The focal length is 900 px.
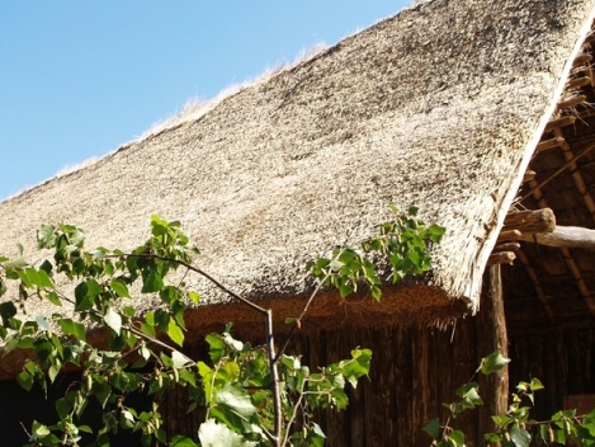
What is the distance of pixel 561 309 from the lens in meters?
10.8

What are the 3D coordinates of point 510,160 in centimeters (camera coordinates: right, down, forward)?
(109, -32, 485)

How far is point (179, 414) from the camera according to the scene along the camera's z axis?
5.94m

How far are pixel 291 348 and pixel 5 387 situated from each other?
119 inches

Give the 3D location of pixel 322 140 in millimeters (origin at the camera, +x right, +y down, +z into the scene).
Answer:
(185, -632, 6964)

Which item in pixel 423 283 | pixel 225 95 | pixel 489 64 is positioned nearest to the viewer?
pixel 423 283

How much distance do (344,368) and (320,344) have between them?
4023 mm

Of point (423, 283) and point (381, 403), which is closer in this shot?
point (423, 283)

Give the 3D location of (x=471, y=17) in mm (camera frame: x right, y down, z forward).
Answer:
(1358, -1628, 7393)

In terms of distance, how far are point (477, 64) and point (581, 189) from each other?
306 cm

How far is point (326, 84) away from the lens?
8.17m

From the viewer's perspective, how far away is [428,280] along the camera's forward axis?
414 cm

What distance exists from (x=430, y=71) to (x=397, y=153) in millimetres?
1529

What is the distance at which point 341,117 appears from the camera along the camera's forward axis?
23.8ft

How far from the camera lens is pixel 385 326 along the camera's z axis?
491 cm

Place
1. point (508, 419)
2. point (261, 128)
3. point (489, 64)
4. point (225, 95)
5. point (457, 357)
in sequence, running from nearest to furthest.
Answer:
point (508, 419) → point (457, 357) → point (489, 64) → point (261, 128) → point (225, 95)

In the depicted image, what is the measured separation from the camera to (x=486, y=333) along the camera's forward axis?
16.6ft

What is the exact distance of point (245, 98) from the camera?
377 inches

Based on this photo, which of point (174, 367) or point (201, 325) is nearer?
point (174, 367)

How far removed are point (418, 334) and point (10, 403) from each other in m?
3.84

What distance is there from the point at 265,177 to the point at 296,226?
161cm

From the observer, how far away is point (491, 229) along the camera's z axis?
460cm

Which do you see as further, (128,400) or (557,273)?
(557,273)
